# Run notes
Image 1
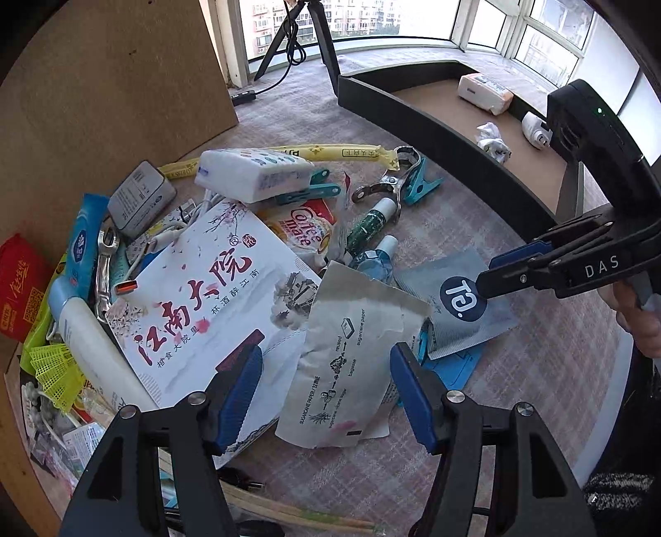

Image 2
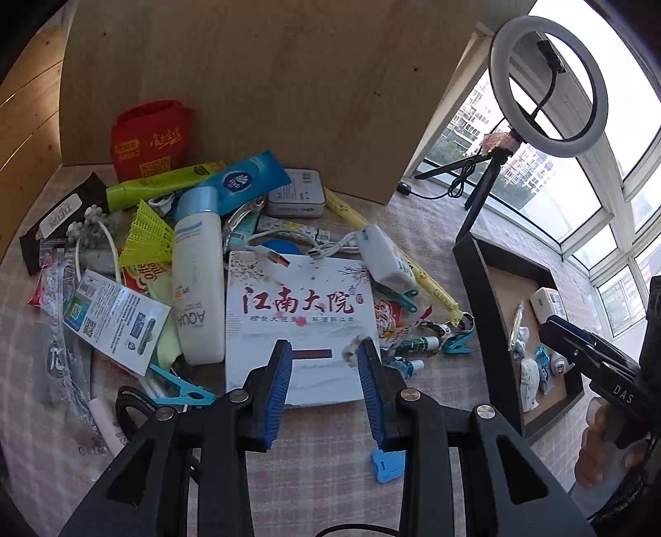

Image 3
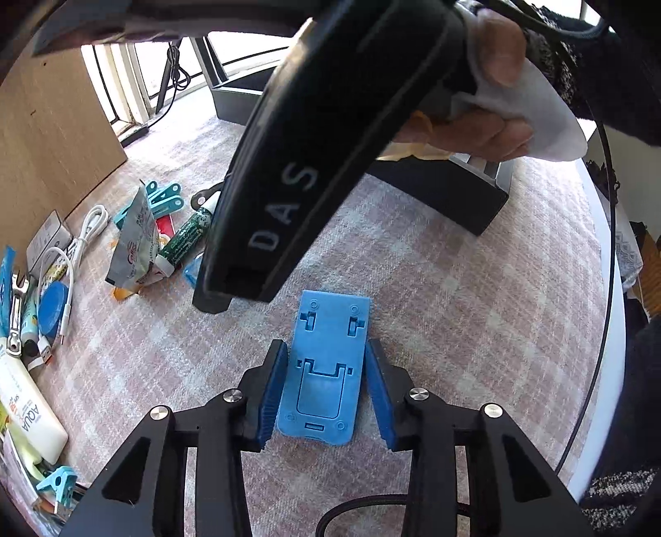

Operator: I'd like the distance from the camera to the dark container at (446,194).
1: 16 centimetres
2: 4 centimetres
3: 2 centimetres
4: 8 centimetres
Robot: 1: 16 centimetres
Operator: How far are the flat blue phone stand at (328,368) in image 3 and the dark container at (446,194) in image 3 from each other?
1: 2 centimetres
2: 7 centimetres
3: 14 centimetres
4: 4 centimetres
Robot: 3: 14 centimetres
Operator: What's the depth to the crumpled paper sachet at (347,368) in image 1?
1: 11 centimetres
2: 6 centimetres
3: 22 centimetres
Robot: 1: 11 centimetres
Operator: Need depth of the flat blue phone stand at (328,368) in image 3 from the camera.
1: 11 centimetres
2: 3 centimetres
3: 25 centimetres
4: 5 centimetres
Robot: 1: 11 centimetres
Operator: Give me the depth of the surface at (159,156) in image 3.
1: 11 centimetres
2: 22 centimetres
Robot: 2: 22 centimetres
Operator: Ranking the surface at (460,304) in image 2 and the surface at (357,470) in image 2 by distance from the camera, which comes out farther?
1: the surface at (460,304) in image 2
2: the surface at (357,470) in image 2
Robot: 1: the surface at (460,304) in image 2
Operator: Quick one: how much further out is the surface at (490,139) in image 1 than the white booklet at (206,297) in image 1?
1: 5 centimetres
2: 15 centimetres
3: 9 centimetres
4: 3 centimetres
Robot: 3: 9 centimetres
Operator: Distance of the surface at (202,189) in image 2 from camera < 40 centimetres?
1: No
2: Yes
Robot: 2: Yes
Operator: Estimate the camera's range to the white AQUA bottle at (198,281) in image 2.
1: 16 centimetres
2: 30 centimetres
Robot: 1: 16 centimetres
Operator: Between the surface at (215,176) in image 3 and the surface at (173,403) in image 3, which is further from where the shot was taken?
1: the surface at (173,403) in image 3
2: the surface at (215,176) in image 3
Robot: 2: the surface at (215,176) in image 3
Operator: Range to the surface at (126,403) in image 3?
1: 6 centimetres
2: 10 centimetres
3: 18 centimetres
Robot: 2: 10 centimetres
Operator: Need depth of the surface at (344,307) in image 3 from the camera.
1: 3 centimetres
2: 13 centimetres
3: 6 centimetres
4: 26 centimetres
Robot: 2: 13 centimetres
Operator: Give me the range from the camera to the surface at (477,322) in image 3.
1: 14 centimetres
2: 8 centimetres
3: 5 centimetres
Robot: 1: 14 centimetres
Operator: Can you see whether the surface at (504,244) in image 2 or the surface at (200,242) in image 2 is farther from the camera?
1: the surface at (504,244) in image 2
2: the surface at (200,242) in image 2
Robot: 1: the surface at (504,244) in image 2
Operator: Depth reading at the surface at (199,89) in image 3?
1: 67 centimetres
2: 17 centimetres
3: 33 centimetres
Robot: 3: 33 centimetres
